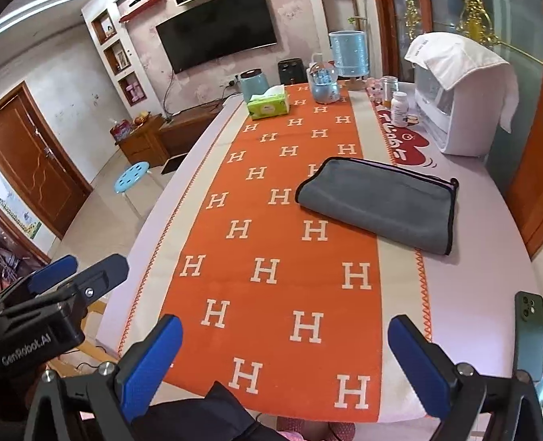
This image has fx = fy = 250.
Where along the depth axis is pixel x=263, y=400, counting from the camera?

26.1 cm

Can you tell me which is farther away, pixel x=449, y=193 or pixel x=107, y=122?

Pixel x=107, y=122

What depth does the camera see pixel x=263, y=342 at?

31.9 cm

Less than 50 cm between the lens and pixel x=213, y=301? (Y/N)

Y

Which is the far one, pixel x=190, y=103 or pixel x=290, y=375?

Pixel x=190, y=103

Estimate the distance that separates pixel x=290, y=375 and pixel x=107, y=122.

410.0 cm

